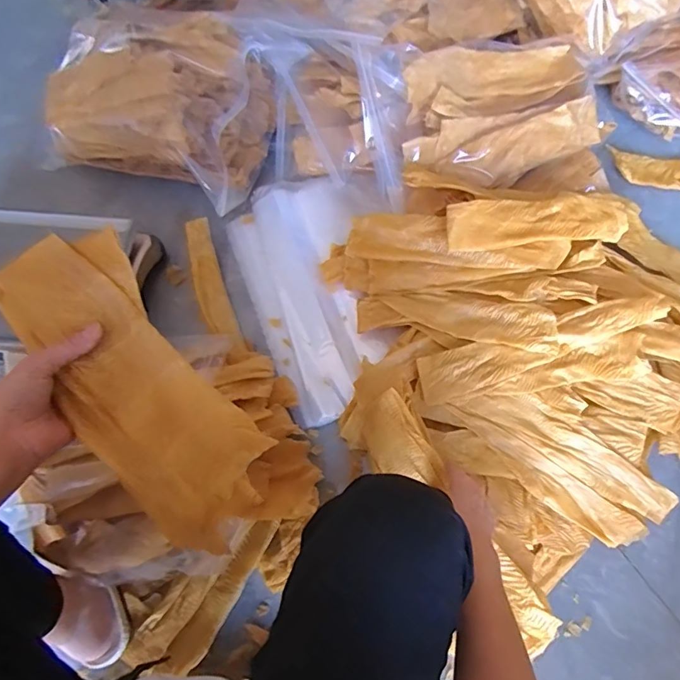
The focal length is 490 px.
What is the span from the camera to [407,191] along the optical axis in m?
0.854

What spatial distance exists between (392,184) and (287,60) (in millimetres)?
281

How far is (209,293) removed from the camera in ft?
2.934

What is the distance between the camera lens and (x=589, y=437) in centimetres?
64.3

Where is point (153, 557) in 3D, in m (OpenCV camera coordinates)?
(-0.246, 0.294, 0.666)

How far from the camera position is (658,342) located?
669mm

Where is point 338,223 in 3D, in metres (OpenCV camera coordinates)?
(0.002, -0.209, 0.903)

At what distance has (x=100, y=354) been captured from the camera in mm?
434

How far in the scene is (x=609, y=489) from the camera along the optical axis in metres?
0.627

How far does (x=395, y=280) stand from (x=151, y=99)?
46.3 cm

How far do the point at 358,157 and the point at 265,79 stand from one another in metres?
0.221

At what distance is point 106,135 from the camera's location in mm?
906

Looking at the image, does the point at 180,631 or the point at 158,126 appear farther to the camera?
the point at 158,126

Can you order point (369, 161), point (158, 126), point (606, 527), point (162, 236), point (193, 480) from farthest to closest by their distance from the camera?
1. point (162, 236)
2. point (369, 161)
3. point (158, 126)
4. point (606, 527)
5. point (193, 480)

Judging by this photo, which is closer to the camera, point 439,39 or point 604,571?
point 604,571

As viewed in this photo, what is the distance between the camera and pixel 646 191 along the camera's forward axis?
895 millimetres

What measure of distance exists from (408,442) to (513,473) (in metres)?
0.178

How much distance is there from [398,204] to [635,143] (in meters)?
0.533

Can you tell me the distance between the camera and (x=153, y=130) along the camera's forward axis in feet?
2.639

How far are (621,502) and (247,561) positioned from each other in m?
0.539

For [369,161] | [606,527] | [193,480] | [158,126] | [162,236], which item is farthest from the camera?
[162,236]

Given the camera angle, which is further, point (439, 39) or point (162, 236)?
point (162, 236)

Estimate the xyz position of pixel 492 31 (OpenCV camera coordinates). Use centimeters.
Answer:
(27.7, -55.0, 87.8)
